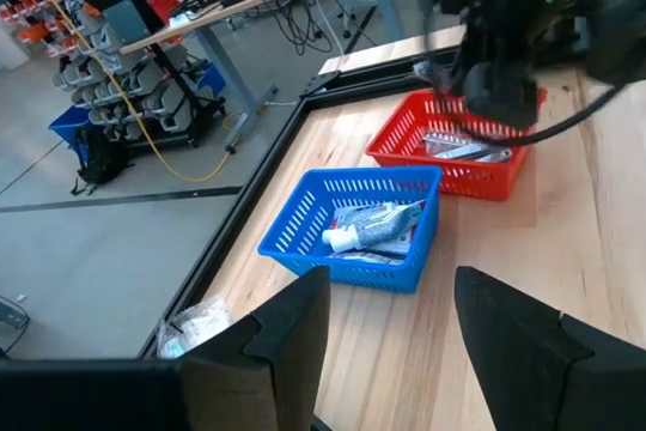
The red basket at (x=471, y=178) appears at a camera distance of 36 cm.
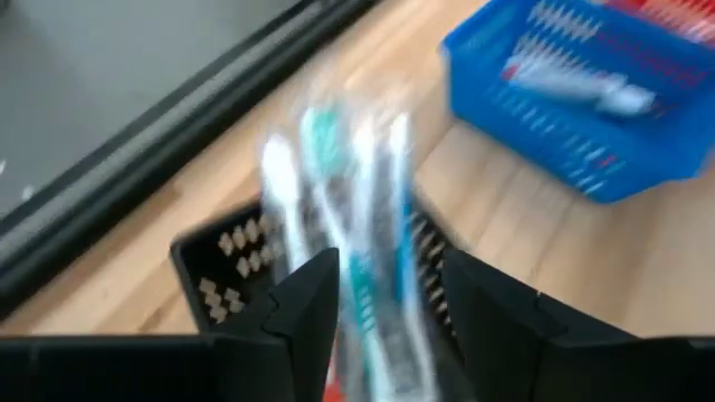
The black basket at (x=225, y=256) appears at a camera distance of 17 cm.
